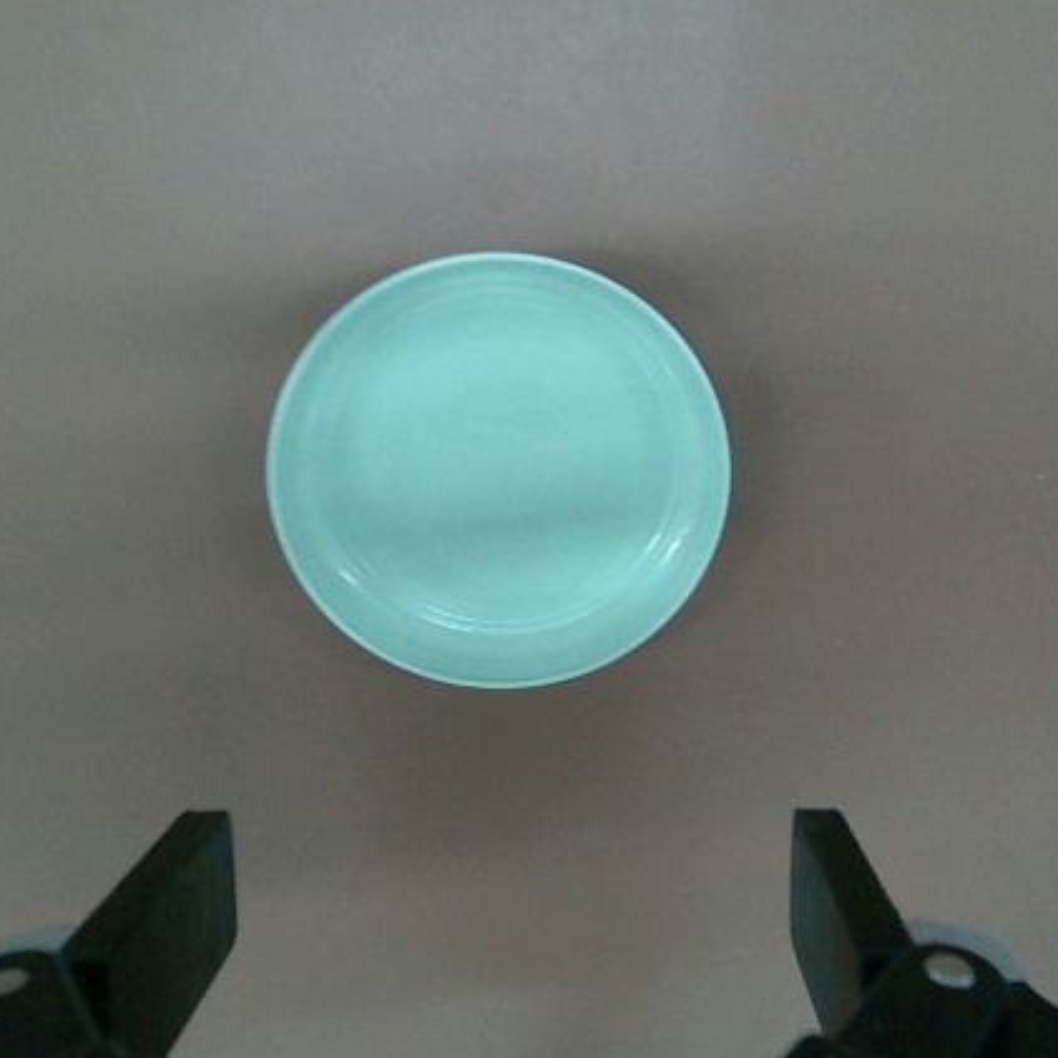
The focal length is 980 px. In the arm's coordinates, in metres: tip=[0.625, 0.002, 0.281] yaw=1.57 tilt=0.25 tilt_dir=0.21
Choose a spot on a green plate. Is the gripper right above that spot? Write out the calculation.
Green plate: pixel (498, 453)
Going straight down, the gripper lands at: (516, 397)
Gap right in the picture ≈ -0.008 m
Gap up in the picture ≈ -0.025 m
Picture right, in the arm's axes = (cos(yaw), sin(yaw)) = (cos(1.57), sin(1.57)) = (0.001, 1.000)
Picture up, in the arm's axes = (-sin(yaw), cos(yaw)) = (-1.000, 0.001)
Move = gap right × picture right + gap up × picture up = -0.008 × (0.001, 1.000) + (-0.025) × (-1.000, 0.001) = (0.025, -0.008) m
Target = tip + move = (0.625, 0.002) + (0.025, -0.008) = (0.650, -0.006) m
Distance to move = √(0.025² + (-0.008)²) = 0.026 m
Lined up (within 0.02 m)? 0.026 ≥ 0.02, so no
